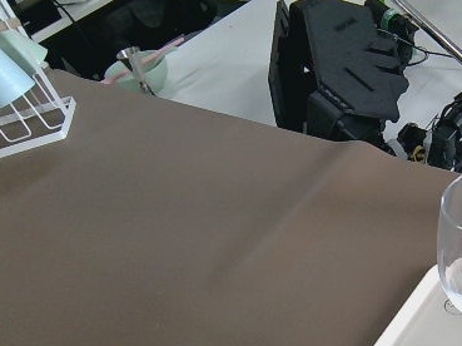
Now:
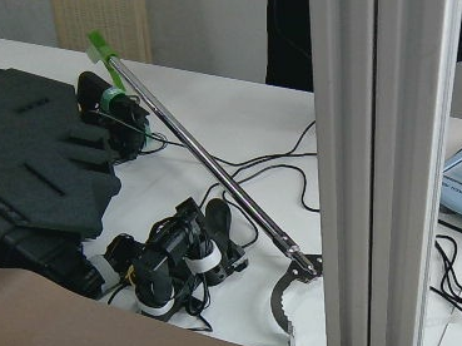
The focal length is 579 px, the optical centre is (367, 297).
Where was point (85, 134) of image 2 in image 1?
[381, 45]
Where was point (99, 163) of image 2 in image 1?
[392, 67]
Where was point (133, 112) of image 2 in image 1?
[407, 28]
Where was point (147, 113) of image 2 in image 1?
[416, 29]
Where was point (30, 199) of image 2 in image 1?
[353, 94]
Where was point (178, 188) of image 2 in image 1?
[441, 90]
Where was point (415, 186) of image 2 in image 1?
out of view
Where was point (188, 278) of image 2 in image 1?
out of view
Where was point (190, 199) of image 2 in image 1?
out of view
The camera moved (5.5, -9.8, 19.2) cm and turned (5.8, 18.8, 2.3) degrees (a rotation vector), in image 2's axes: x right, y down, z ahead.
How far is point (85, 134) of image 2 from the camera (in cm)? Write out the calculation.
In image 1: (381, 45)
Lens distortion: small
Corrected for the turn = (381, 45) rotated by (-5.8, -18.8, -2.3) degrees = (179, 105)
Parallax in x = 179 - 85 = 94 px
Pixels from centre = 179 - 367 = -188 px
Depth = (focal length * move right - pixels from centre * move ahead) / parallax = (579 * 5.5 - (-188) * 19.2) / 94 = (3184.5 - (-3609.6)) / 94 = 6794.1 / 94 = 72.3 cm
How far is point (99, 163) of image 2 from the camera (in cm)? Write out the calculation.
In image 1: (392, 67)
Lens distortion: small
Corrected for the turn = (392, 67) rotated by (-5.8, -18.8, -2.3) degrees = (191, 128)
Parallax in x = 191 - 99 = 92 px
Pixels from centre = 191 - 367 = -176 px
Depth = (focal length * move right - pixels from centre * move ahead) / parallax = (579 * 5.5 - (-176) * 19.2) / 92 = (3184.5 - (-3379.2)) / 92 = 6563.7 / 92 = 71.3 cm
